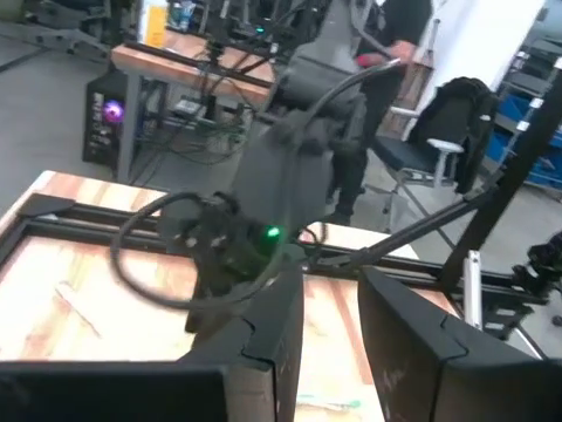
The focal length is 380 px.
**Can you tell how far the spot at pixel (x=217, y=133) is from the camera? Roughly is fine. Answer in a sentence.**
The distance between the lens and the spot at pixel (x=217, y=133) is 109 in.

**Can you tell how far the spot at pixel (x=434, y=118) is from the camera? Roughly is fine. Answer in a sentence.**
The distance between the lens and the spot at pixel (x=434, y=118) is 109 in.

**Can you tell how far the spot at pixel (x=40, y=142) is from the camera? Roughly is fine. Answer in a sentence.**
The distance between the lens and the spot at pixel (x=40, y=142) is 94 in.

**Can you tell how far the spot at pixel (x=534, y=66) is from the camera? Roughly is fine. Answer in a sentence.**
The distance between the lens and the spot at pixel (x=534, y=66) is 169 in.

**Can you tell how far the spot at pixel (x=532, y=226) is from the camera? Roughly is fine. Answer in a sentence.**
The distance between the lens and the spot at pixel (x=532, y=226) is 150 in.

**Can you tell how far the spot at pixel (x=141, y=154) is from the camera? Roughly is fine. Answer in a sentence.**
The distance between the lens and the spot at pixel (x=141, y=154) is 91 in.

